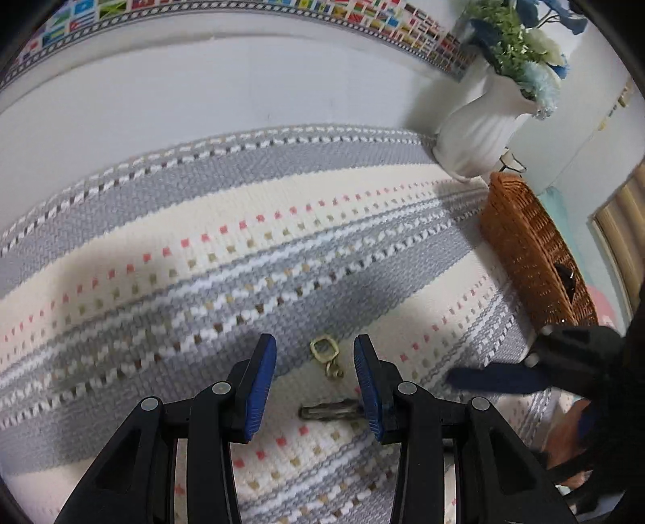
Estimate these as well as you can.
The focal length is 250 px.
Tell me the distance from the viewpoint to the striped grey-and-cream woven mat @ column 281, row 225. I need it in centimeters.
~16.4 cm.

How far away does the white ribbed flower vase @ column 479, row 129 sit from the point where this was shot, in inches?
~8.8 in.

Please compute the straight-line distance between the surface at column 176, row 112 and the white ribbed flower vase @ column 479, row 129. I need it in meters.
~0.329 m.

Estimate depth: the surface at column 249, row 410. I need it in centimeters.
~7.2 cm.

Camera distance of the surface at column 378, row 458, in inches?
~4.4 in.

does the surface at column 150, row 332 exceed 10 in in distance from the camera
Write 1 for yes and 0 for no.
0

